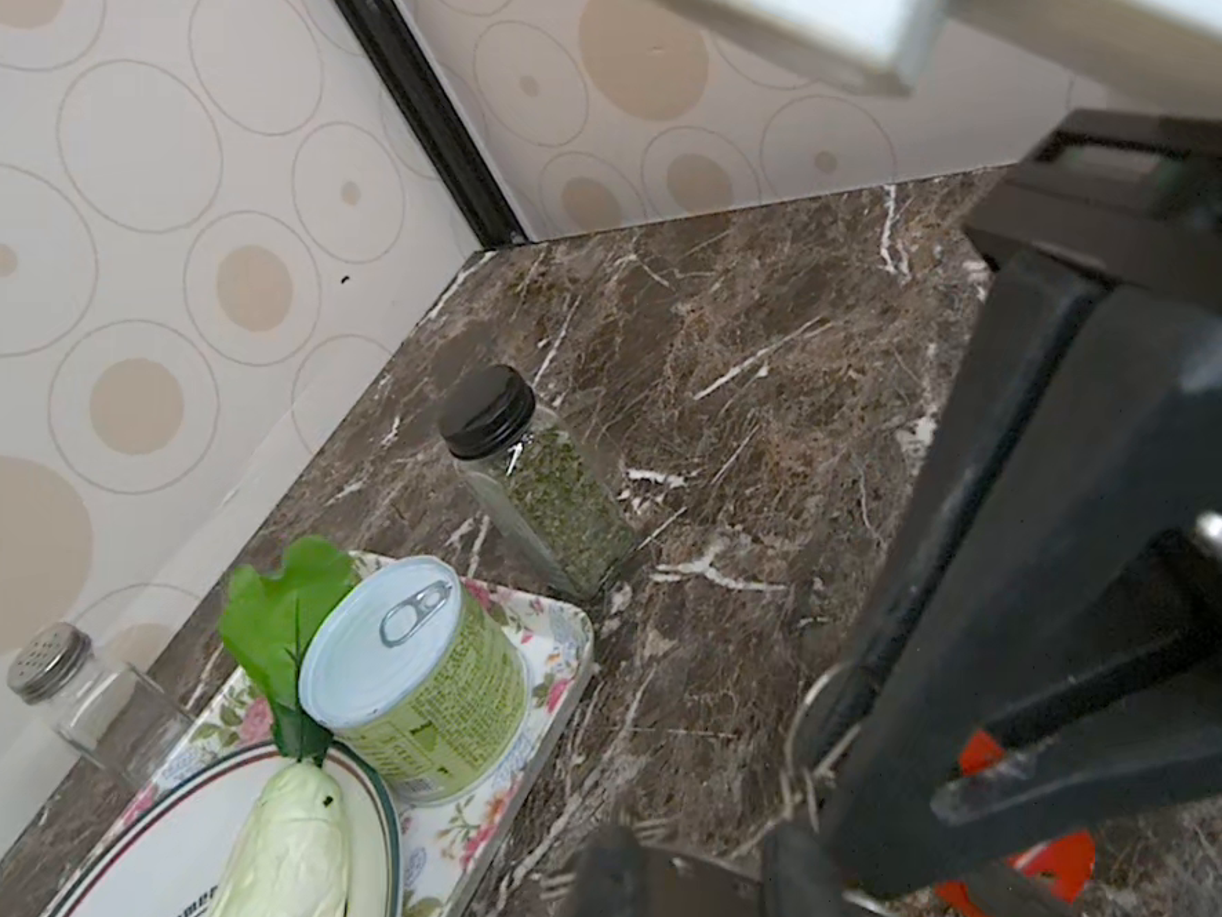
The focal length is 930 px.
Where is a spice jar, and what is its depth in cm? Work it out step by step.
Location: (548, 484)
Opposite edges: (494, 520), (584, 438)
Apparent span = √((584 − 494)² + (520 − 438)²) = 122 px
Real span ≈ 5.2 cm
Distance from the camera = focal length × real span ÷ apparent span = 930 × 5.2 ÷ 122 = 39.6 cm
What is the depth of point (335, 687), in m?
0.37
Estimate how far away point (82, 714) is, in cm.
43.5
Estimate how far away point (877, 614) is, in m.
0.13
